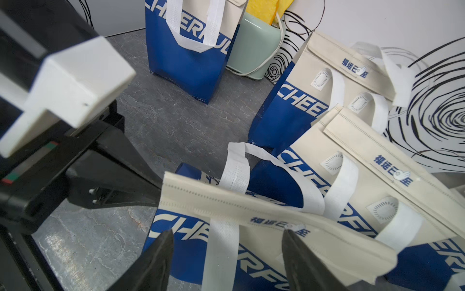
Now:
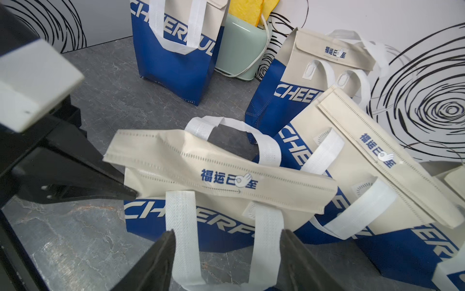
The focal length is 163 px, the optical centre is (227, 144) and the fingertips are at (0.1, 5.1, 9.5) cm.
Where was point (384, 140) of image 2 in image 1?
[400, 160]
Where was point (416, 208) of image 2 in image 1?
[439, 224]
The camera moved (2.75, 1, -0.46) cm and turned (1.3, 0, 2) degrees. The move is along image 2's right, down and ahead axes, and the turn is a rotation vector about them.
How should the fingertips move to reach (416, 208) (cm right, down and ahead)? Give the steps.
Match in image 1: (439, 224)
Lens distortion: small
Corrected for the turn = (439, 224) rotated by (-1.3, 0, -2) degrees = (444, 221)
Disparity in x = 444 - 416 = 28 px
Pixels from centre = 444 - 227 = 217 px
Depth = (focal length * move right - pixels from centre * move ahead) / disparity = (163 * 2.75 - 217 * (-0.46)) / 28 = (448.25 - (-99.82)) / 28 = 548.07 / 28 = 19.6 cm
Right of the camera ≈ 22.8 cm
Down from the camera ≈ 7.1 cm
From the fingertips = (right, down, depth) - fingertips = (22.8, 7.1, 19.6) - (0.1, 5.1, 9.5) = (22.7, 2.0, 10.1) cm
Is that point where the fingertips would close? no
